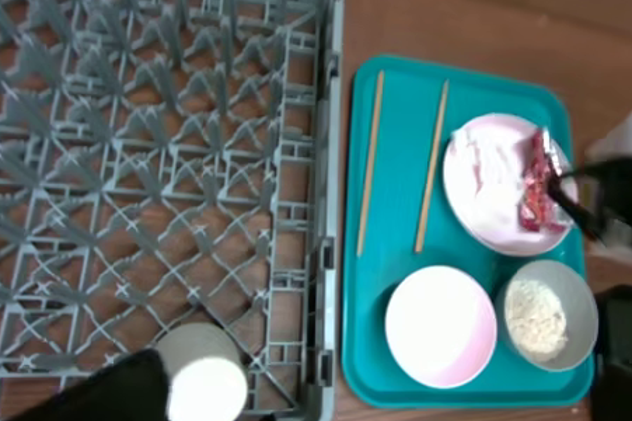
From which side should air be blown at the round pale pink plate at (440, 312) to move it away from the photo's middle, left or right? -> Left
Suppose the round pale pink plate at (440, 312) gets flicked horizontally so it crosses the whole picture before leaving. Does it go right or left? -> Left
